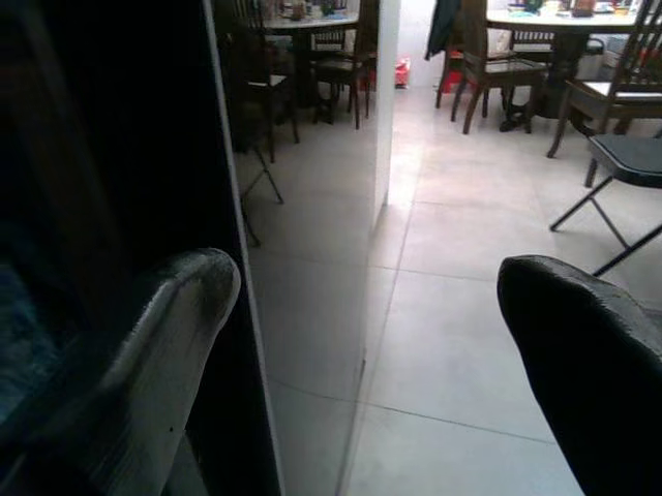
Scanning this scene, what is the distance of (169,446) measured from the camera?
0.071m

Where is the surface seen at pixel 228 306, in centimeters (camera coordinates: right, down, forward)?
(-2.5, 1.5, 10.2)

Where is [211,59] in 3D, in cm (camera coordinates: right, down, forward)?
(-3.7, -5.8, 13.2)

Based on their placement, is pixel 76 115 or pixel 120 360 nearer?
pixel 120 360

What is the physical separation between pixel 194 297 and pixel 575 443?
0.074 metres

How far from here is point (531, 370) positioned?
0.090 metres

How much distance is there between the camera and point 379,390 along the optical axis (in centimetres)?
99.8

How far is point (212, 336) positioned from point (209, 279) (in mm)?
14

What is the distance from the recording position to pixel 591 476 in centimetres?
7.0

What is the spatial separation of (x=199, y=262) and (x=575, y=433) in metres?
0.078

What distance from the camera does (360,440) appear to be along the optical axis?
0.901m

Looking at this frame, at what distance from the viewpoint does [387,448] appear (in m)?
0.887

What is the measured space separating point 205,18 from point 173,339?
10.1 cm

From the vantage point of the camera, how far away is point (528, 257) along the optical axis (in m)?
0.097

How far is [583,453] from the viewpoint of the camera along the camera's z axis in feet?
0.236

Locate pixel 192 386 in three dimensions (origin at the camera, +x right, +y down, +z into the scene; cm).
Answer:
(-2.7, 2.9, 8.3)

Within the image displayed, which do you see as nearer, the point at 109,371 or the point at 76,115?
the point at 109,371

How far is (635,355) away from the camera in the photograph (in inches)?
2.42

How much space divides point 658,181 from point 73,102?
139.1 cm

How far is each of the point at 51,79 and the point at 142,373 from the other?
0.097m
